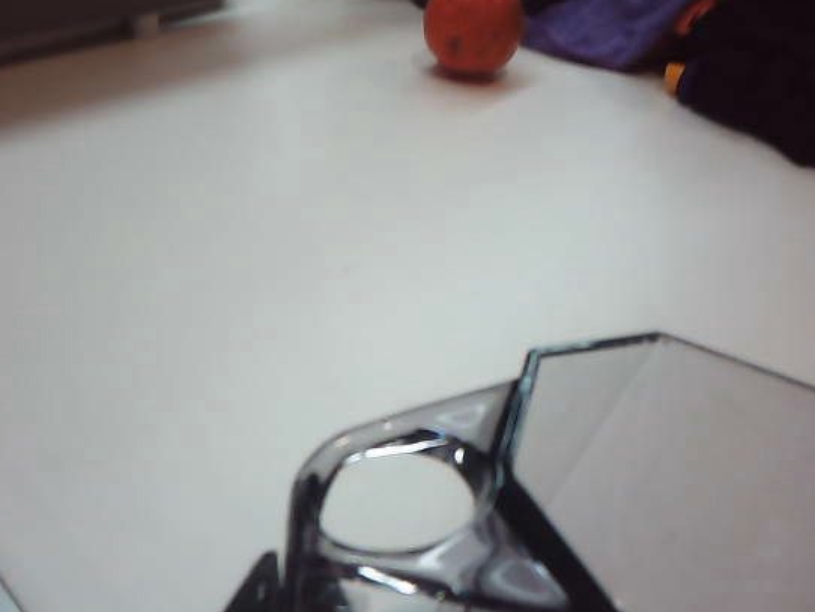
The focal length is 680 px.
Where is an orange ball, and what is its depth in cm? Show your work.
Location: (474, 23)
Edges: (423, 23), (524, 23)
Size in the image = 524 - 423 = 101 px
Real size ≈ 7.6 cm
Distance from the camera = focal length * real size / size in the image = 680 * 7.6 / 101 = 51.2 cm
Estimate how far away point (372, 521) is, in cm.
22.1
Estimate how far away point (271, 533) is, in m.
0.216
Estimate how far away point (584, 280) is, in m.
0.338
